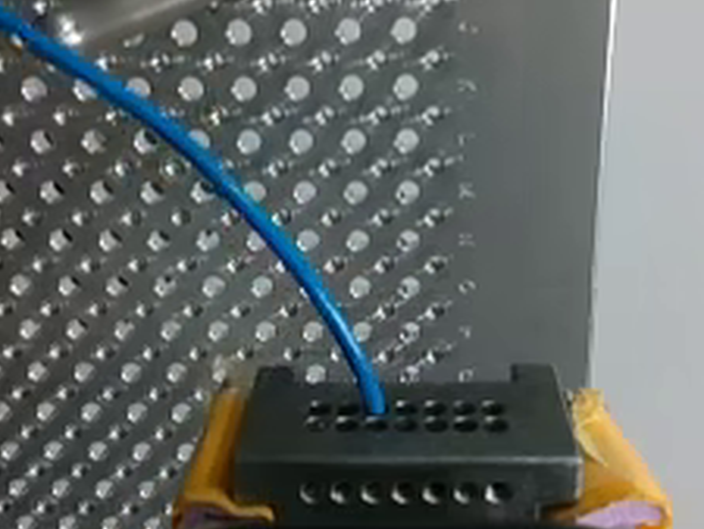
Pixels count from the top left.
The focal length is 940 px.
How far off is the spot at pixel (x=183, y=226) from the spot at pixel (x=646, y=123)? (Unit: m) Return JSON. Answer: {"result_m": 0.183}
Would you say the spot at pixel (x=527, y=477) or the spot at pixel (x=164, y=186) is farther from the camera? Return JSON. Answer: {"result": "spot at pixel (x=164, y=186)"}
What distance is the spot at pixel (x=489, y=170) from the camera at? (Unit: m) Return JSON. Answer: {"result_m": 0.354}
